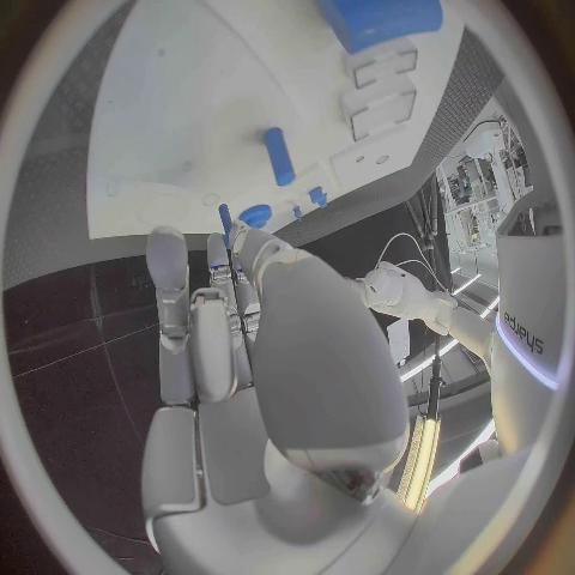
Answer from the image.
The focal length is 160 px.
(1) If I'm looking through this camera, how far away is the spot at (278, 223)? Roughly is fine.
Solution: 38 cm
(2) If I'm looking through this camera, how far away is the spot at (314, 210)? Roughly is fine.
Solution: 37 cm
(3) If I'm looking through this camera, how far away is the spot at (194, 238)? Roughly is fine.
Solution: 27 cm
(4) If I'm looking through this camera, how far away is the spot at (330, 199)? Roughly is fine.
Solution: 32 cm
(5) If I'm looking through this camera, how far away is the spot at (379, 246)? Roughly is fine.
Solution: 70 cm
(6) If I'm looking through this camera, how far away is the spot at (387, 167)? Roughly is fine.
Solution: 23 cm
